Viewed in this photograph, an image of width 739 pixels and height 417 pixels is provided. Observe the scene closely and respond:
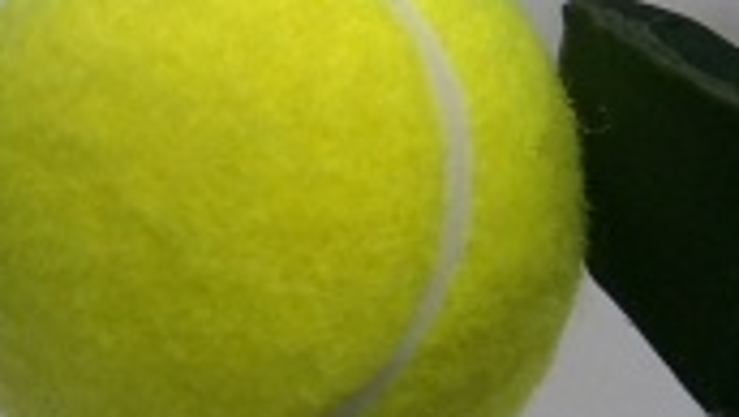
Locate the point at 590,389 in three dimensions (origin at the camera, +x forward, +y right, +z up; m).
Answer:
(0.297, 0.063, -0.053)

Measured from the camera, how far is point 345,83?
0.222 ft

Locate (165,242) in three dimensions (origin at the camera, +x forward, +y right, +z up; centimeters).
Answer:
(6.7, -1.5, -0.3)

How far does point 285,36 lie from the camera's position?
6.8cm

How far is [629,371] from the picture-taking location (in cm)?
30.6

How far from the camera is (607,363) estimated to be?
0.305 meters

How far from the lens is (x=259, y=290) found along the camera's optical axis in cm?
6.8

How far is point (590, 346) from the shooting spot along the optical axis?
0.306 meters

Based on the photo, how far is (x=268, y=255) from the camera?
0.067m

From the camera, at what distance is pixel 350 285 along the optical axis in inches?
2.71

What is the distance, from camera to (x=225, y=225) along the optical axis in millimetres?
67
